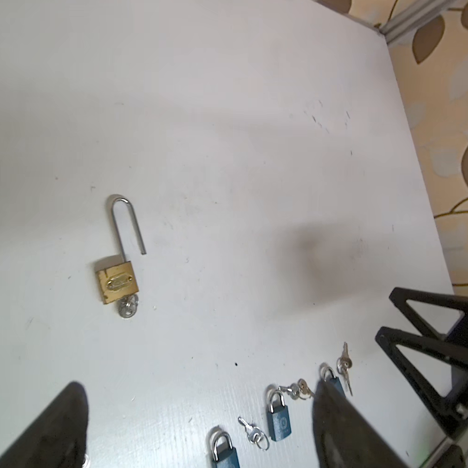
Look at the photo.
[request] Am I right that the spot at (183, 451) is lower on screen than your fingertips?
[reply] yes
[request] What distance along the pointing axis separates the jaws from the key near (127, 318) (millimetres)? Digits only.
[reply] 141
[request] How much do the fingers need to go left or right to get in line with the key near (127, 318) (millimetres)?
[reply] 61 to the left
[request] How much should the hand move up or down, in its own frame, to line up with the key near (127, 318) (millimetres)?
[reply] 99 down
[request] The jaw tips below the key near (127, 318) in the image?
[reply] yes
